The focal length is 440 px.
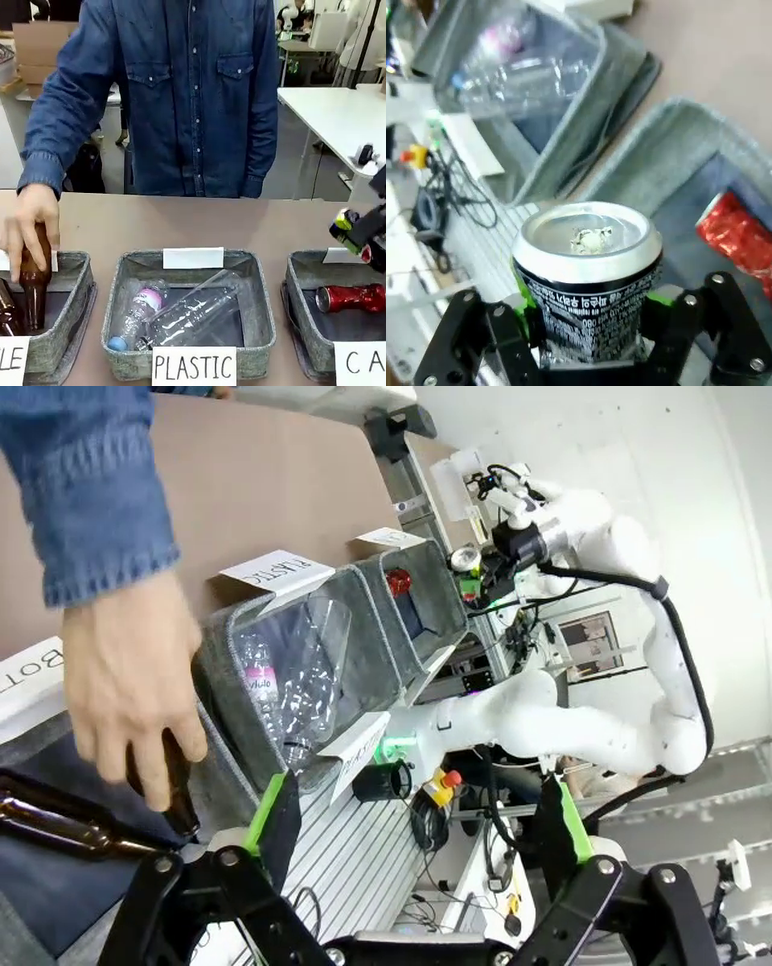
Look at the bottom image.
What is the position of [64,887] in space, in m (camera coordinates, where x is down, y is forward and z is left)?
(0.187, 0.289, 0.293)

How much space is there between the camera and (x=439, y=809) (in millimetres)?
1110

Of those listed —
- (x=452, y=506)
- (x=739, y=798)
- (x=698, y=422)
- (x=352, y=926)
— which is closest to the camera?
(x=352, y=926)

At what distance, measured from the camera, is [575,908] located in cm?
7.6

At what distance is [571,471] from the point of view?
2.76m

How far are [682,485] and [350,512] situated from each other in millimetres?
2896

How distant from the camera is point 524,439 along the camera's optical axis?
2.81 meters

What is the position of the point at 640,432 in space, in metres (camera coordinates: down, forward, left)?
(-1.782, 2.389, -1.813)

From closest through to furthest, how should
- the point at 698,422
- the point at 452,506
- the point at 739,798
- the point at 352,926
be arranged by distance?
1. the point at 352,926
2. the point at 452,506
3. the point at 698,422
4. the point at 739,798

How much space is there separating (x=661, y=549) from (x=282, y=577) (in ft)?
10.35

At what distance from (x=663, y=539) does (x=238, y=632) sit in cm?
321.6

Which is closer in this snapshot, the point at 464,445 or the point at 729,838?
the point at 729,838

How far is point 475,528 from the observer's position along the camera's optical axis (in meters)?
2.02

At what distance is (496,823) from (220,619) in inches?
39.56

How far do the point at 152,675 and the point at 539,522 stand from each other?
65.4cm

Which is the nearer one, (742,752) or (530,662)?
(530,662)

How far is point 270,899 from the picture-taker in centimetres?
8.2

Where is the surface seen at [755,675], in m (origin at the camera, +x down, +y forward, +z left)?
(-0.057, 2.614, -2.969)

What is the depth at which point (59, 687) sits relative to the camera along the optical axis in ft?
0.89

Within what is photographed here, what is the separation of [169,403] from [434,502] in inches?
55.46

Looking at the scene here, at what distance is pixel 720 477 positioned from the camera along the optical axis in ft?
7.24

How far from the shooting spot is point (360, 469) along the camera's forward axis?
2.962 feet
